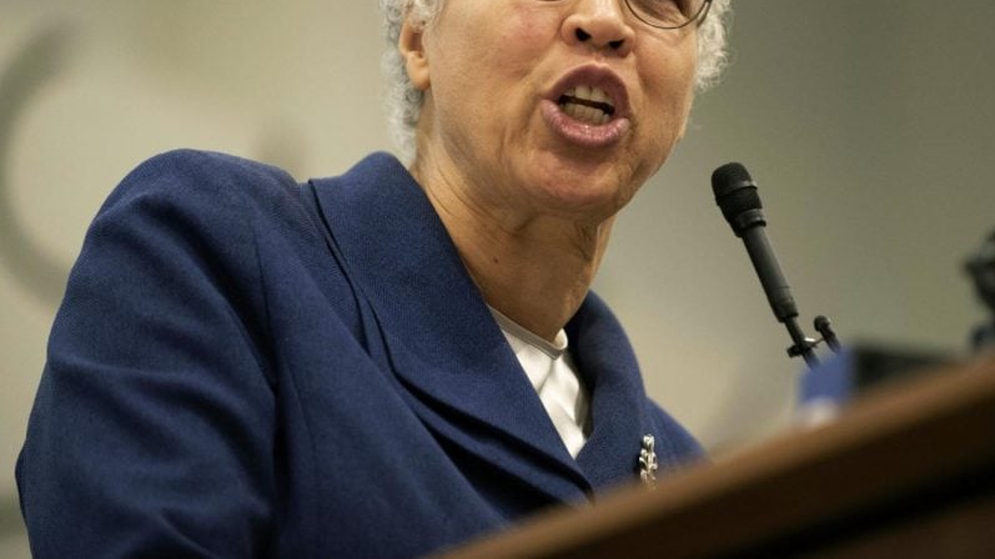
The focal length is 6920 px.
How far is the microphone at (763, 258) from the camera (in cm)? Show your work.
Edges: (724, 164), (818, 361)
Real size across the view ≈ 10.2 cm
Size in the image = √((818 - 724)² + (361 - 164)²) = 218 px
Depth = focal length · real size / size in the image = 6920 · 10.2 / 218 = 323.8 cm
